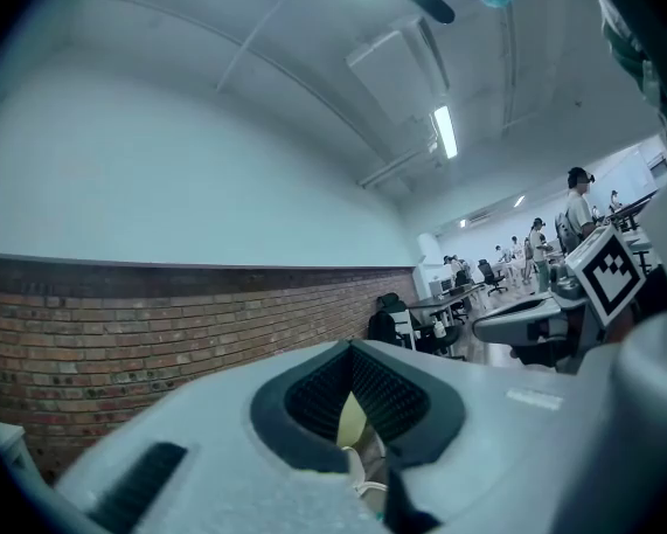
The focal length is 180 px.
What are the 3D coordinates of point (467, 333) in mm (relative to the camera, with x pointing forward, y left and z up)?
(2370, -2166, -1123)

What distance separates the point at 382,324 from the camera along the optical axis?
1690 millimetres

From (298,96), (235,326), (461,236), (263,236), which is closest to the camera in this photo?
(235,326)

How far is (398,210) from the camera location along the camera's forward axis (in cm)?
373.5

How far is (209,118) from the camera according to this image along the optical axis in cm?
91.3

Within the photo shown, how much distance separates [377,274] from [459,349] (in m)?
1.57

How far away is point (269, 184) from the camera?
1246mm

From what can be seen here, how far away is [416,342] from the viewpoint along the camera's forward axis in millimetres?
1688

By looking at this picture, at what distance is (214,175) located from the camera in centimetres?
91.7

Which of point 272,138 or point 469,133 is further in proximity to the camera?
point 469,133

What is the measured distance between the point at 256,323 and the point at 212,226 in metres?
0.64

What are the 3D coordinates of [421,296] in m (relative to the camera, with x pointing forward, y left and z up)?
(3.487, -1.846, -0.638)

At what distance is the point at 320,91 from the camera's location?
4.497ft

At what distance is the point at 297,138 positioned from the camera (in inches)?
65.61

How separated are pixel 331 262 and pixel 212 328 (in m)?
1.03

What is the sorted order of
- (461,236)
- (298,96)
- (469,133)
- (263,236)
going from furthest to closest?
1. (461,236)
2. (469,133)
3. (298,96)
4. (263,236)

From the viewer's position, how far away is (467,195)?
110.45 inches

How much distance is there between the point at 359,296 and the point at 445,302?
3.919ft

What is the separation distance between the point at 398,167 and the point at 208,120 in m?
2.38

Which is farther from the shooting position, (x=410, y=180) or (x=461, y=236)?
(x=461, y=236)

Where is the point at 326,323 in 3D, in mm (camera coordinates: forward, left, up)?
(1491, 62, -483)

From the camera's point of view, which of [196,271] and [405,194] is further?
[405,194]

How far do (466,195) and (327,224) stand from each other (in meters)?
3.10
